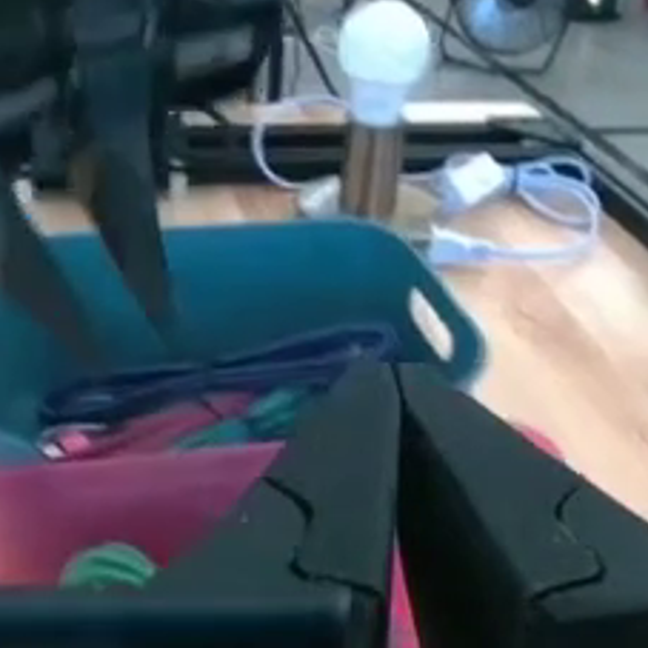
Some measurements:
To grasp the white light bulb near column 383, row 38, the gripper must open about 5 cm.
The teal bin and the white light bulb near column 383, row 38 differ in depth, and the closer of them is the teal bin.
